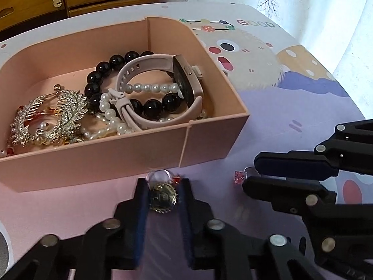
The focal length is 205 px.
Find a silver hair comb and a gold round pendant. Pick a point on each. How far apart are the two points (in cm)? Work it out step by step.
Silver hair comb: pixel (50, 114), depth ~ 16.0 cm
Gold round pendant: pixel (162, 199), depth ~ 12.2 cm
Offset in the image plane ~ 11.2 cm
Depth offset = 16.0 - 12.2 = 3.8 cm
Distance = sqrt(offset in the image plane**2 + depth offset**2) = sqrt(11.2**2 + 3.8**2) = 11.8 cm
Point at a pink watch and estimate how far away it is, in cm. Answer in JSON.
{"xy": [180, 78], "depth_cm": 14.2}
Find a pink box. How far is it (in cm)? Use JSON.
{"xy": [207, 148], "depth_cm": 12.6}
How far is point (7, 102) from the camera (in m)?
0.146
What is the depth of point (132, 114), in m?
0.123
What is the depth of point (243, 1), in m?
0.366
